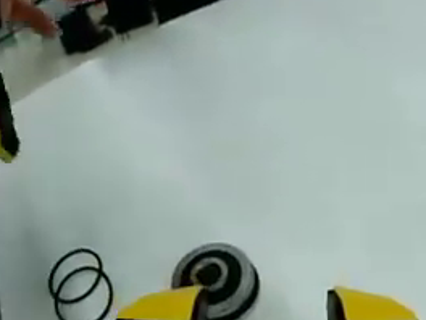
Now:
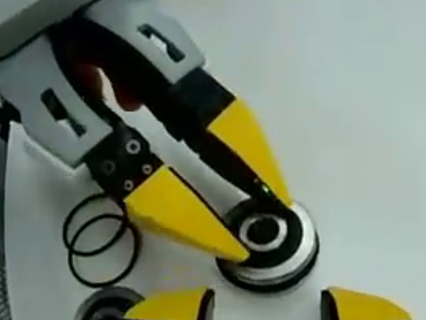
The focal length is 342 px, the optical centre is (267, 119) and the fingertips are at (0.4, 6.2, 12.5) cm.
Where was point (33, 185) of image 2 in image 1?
[19, 240]
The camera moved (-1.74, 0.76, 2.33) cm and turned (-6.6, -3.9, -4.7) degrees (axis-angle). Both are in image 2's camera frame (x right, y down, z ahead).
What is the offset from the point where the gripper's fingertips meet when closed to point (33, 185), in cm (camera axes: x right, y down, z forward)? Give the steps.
In image 1: (19, 240)
Lens distortion: too large to triangulate
Depth ≈ 19.8 cm
Right of the camera ≈ -16.6 cm
Down from the camera ≈ 4.6 cm
Offset = (right, down, depth) − fingertips = (-16.6, 4.6, 19.8) − (0.4, 6.2, 12.5) = (-17.0, -1.6, 7.3) cm
Between the fingers? no
